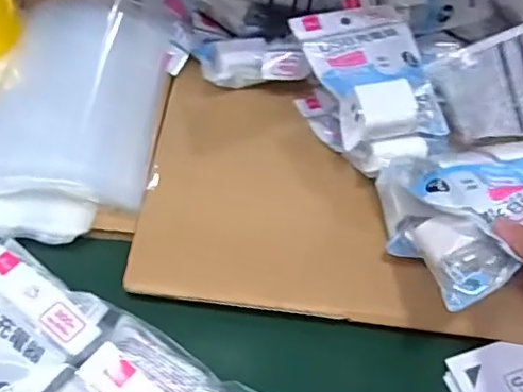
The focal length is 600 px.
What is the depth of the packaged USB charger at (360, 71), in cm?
49.9
